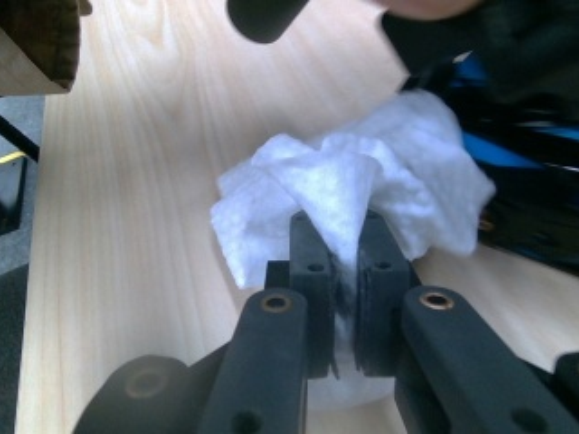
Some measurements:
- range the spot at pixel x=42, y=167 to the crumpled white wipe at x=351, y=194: 17.9 cm
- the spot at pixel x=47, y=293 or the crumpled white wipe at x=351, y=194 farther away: the spot at pixel x=47, y=293
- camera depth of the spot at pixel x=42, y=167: 19.6 cm
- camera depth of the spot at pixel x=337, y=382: 8.5 cm
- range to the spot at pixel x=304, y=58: 19.7 cm
